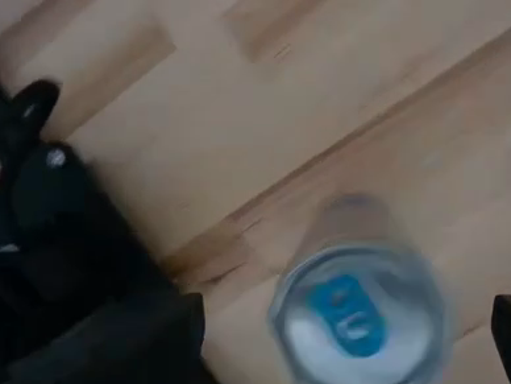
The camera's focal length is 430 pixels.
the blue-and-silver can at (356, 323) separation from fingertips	0.01 metres
